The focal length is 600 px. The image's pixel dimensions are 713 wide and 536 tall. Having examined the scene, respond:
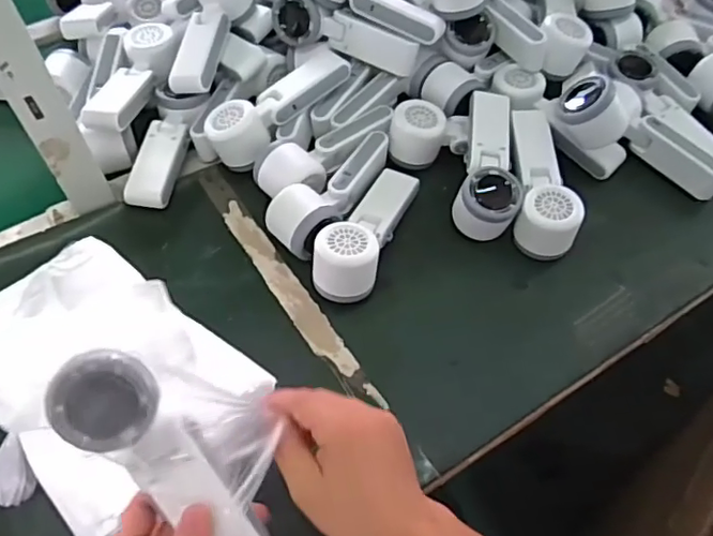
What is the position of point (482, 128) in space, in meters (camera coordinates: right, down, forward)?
(0.130, -0.145, 0.622)

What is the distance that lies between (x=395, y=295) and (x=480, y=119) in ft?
0.689

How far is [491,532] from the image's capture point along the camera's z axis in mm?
1132

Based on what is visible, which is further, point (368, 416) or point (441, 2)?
point (441, 2)

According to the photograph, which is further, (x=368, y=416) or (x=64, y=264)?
(x=64, y=264)

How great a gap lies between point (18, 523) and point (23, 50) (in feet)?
1.204

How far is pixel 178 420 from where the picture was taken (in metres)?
0.360

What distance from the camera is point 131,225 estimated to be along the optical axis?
60.8cm

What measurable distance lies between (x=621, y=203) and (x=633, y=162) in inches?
2.51

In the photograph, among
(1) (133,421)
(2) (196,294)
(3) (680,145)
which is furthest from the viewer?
(3) (680,145)

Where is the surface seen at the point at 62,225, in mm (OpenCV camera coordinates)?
(-299, -43, 612)

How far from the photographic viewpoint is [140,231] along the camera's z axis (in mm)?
604

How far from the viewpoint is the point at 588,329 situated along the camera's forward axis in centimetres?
54.1

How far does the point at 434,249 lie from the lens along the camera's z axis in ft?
1.931

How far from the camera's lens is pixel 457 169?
2.108 feet

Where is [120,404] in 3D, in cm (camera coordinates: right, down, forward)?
(-13.0, 7.5, 33.1)

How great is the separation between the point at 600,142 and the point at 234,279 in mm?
398

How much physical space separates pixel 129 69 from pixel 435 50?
34.4cm

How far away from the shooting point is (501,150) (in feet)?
2.014

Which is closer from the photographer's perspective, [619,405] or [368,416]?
[368,416]

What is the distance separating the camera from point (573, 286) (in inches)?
22.78

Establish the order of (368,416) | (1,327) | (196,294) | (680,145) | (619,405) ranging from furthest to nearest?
(619,405), (680,145), (196,294), (1,327), (368,416)

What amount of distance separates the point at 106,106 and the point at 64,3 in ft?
0.908
